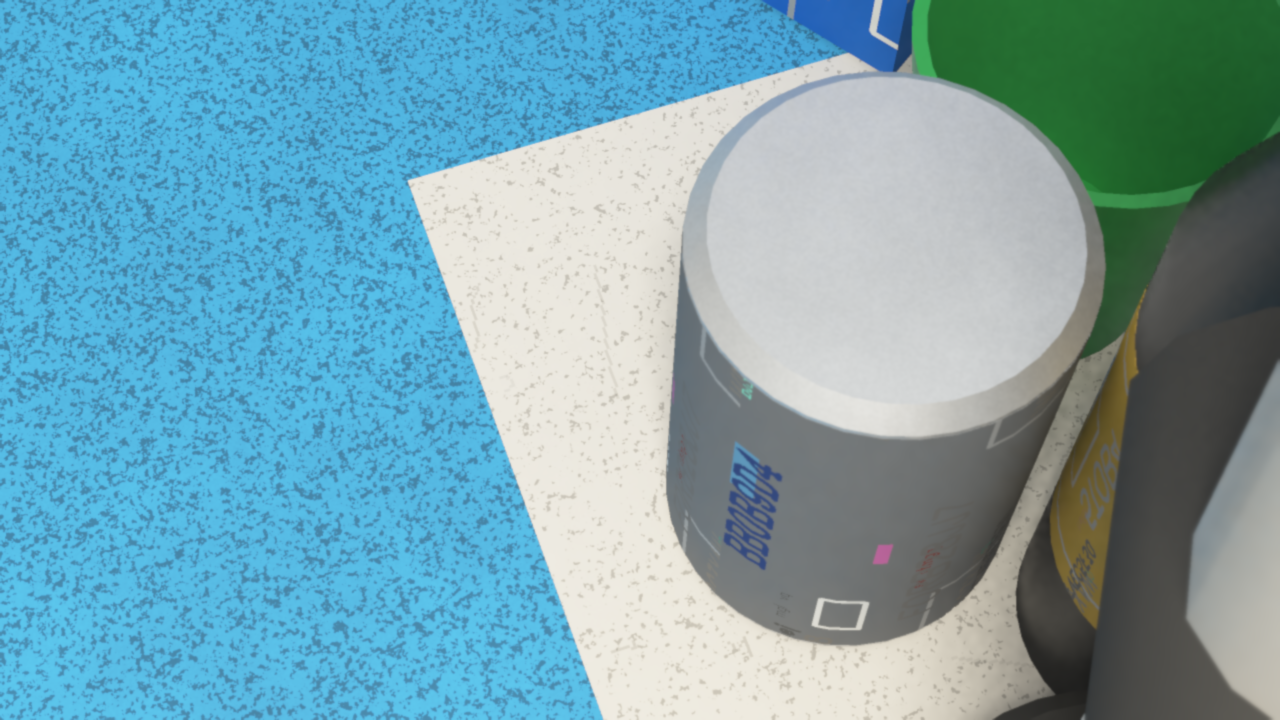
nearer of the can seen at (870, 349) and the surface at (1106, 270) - the can seen at (870, 349)
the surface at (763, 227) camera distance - 14.7 inches
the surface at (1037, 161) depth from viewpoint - 15.0 inches
